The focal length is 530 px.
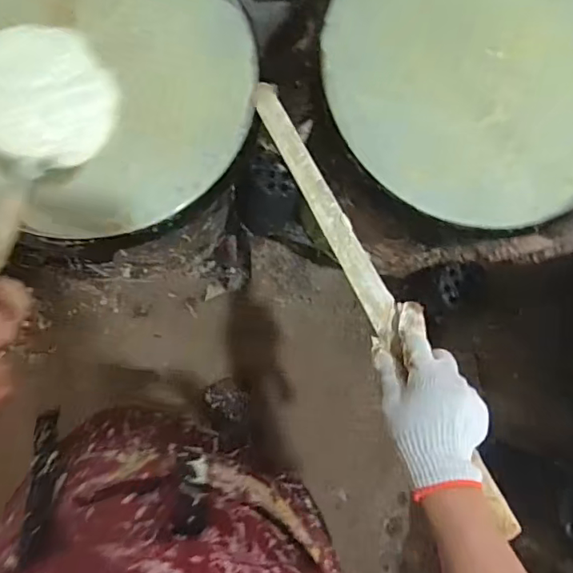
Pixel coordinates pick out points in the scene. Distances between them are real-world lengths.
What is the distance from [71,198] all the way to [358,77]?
0.359 metres

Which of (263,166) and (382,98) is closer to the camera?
(382,98)

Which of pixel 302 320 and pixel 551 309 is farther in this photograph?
pixel 302 320

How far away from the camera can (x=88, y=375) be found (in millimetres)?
1285

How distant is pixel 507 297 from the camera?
0.949 m

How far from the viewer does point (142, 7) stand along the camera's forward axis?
0.617 metres

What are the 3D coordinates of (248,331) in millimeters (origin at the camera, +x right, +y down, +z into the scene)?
(-102, 120, 1410)

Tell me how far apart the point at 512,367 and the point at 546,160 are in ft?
1.389

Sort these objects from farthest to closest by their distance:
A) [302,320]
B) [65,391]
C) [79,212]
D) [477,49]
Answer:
[302,320] → [65,391] → [477,49] → [79,212]

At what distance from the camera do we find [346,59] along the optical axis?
2.041 feet

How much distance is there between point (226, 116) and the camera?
608 millimetres

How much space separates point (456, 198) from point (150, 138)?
368 mm

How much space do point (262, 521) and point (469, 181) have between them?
445mm

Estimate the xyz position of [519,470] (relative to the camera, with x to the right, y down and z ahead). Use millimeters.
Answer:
(411, 324, 938)

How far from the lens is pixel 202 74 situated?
2.005 feet

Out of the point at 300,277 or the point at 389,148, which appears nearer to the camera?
the point at 389,148

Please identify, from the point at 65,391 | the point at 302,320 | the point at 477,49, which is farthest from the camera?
the point at 302,320

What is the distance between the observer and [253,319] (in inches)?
55.54

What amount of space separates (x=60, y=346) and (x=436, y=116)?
3.471 feet

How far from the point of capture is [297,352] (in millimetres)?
1410

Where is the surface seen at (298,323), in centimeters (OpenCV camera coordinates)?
(3.3, 9.9, 140.7)

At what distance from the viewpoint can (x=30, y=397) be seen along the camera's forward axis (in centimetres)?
125.8

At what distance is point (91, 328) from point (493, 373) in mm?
935
